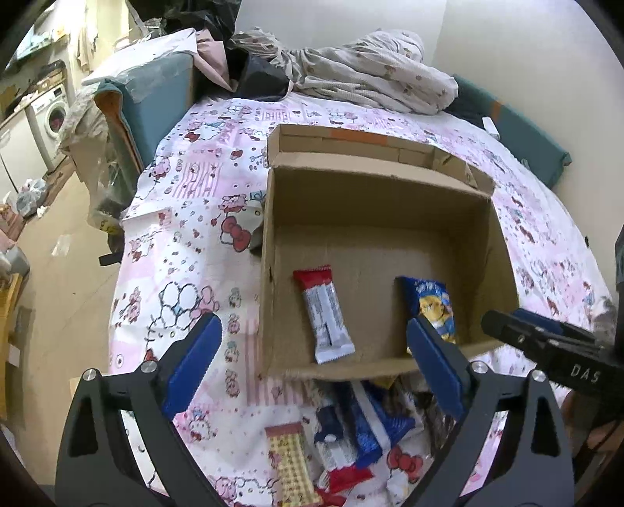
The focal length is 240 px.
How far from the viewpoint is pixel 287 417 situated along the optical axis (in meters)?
0.200

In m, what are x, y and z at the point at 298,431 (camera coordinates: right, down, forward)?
(-0.015, 0.181, 0.189)

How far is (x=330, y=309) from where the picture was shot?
0.843 ft

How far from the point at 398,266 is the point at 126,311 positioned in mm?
373

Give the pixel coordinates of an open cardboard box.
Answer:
(269, 242)

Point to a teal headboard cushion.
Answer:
(523, 133)

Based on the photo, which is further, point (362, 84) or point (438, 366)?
point (362, 84)

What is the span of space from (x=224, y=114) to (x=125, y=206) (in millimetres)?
385

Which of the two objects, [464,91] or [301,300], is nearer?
[301,300]

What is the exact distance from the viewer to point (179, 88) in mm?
485

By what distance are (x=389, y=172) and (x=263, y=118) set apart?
507mm

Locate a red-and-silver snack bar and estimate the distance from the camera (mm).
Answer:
[326,314], 254 mm

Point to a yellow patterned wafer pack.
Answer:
[291, 460]

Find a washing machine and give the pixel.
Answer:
[51,113]

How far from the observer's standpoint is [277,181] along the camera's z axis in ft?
0.753

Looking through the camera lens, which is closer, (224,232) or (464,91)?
(224,232)

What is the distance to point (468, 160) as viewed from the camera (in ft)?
1.983

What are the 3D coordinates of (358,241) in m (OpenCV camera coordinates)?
(0.059, -0.011, 0.310)

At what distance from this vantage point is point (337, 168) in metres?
0.224

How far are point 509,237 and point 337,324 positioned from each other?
44.5cm

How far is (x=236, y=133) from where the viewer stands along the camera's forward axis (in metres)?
0.489

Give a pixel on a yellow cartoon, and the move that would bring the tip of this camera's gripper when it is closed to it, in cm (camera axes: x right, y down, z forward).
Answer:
(433,302), offset (14.0, 2.7, 12.0)

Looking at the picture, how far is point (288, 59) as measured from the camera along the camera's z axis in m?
0.874
